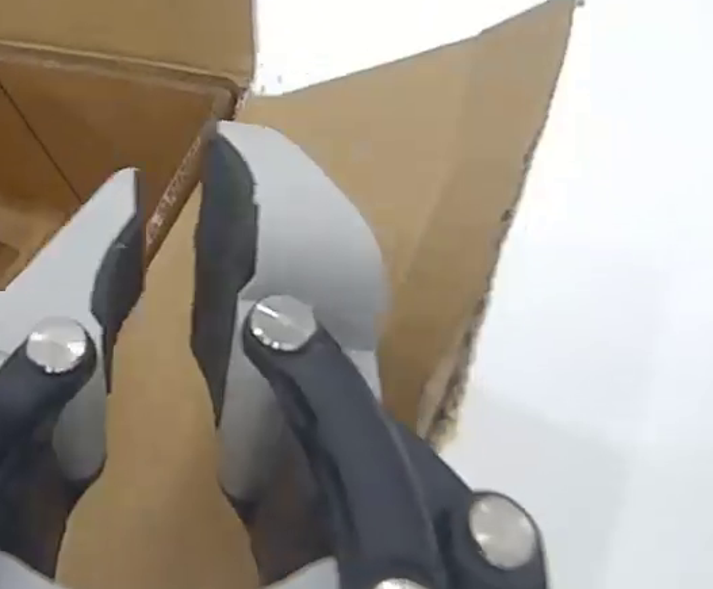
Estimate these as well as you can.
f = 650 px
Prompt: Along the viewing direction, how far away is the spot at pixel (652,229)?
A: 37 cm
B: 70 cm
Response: A: 37 cm

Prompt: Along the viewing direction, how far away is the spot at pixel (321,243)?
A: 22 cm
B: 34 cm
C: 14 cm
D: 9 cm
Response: D: 9 cm

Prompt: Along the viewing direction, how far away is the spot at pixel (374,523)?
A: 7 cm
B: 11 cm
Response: A: 7 cm

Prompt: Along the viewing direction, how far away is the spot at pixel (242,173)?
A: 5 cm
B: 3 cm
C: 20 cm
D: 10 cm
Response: D: 10 cm

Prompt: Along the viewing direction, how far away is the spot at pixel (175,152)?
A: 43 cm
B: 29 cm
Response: B: 29 cm

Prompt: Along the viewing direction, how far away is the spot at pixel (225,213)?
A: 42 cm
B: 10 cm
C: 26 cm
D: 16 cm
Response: B: 10 cm

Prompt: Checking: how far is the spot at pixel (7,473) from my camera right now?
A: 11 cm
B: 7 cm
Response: B: 7 cm

